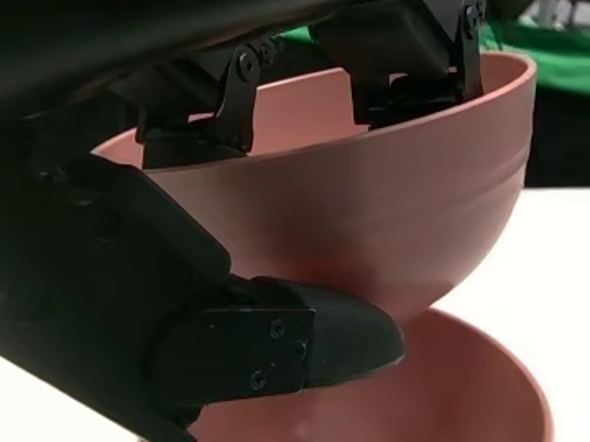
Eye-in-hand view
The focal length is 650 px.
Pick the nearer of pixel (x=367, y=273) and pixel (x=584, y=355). pixel (x=367, y=273)
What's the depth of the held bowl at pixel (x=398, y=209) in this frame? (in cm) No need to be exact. 13 centimetres
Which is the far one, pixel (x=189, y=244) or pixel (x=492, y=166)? pixel (x=492, y=166)
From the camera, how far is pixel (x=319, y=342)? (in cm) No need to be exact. 12 centimetres
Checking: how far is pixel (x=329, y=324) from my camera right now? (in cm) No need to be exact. 12 centimetres
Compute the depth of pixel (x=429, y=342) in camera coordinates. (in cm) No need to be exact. 25 centimetres
